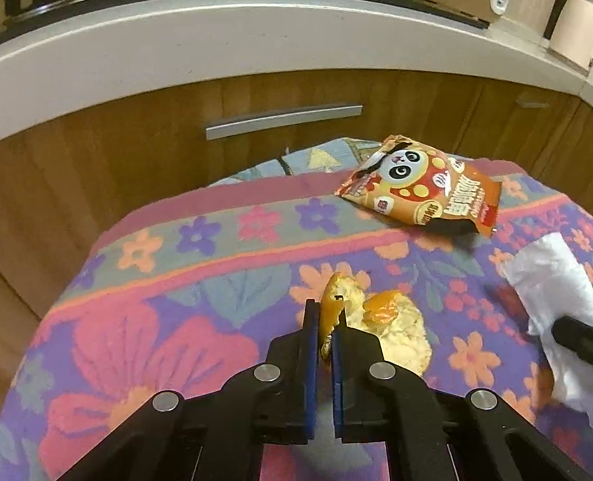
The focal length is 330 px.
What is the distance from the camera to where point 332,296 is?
12.4 cm

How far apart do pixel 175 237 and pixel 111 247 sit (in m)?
0.044

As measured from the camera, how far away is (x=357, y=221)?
206mm

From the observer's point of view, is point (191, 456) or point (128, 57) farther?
point (128, 57)

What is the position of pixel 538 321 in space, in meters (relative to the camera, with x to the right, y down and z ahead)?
(0.139, 0.049, 0.146)

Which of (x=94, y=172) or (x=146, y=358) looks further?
(x=94, y=172)

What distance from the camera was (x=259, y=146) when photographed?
267 mm

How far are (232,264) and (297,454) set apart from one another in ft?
0.342

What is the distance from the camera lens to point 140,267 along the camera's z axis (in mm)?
171

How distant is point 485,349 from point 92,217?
29.6 cm

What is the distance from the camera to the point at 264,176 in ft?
0.755

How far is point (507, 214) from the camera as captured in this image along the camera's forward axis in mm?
224

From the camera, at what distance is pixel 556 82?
410 mm

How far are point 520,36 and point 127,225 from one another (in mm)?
1277

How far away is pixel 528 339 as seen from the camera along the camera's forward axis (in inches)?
6.03

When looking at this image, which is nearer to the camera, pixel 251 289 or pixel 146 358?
pixel 146 358

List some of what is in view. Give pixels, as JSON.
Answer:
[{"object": "peel", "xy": [379, 327]}]

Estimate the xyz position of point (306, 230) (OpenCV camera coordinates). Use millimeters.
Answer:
(6, -6, 198)
